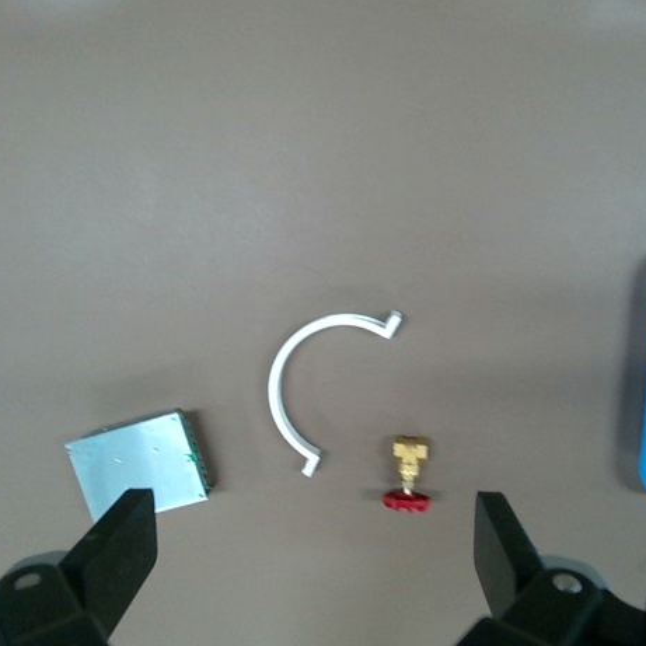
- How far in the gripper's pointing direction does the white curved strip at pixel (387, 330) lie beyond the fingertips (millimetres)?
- around 394 mm
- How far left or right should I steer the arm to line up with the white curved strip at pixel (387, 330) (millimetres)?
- 49 mm right
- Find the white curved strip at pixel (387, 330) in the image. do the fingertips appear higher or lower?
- lower
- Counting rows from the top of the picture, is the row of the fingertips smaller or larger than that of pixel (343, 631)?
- smaller
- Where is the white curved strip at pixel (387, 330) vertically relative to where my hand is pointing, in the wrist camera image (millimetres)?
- 13 mm up
